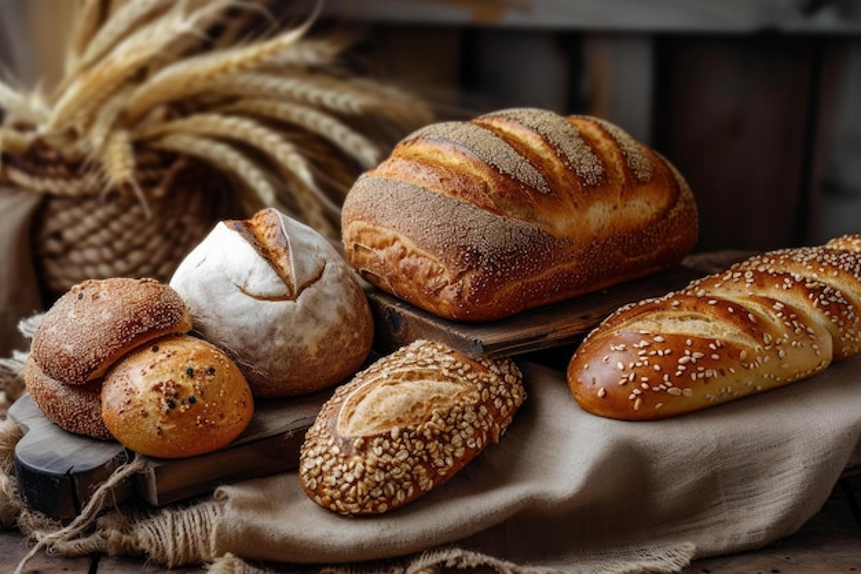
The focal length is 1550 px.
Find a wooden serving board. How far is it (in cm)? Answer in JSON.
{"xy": [160, 481], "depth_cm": 93.6}
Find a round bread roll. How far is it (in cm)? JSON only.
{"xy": [278, 303], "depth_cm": 100.7}
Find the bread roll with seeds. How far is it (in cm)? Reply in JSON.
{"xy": [515, 214], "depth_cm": 105.0}
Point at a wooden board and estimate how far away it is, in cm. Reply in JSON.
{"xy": [531, 322], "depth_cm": 104.9}
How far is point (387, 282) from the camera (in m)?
1.083
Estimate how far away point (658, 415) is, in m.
0.972
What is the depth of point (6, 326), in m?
1.321
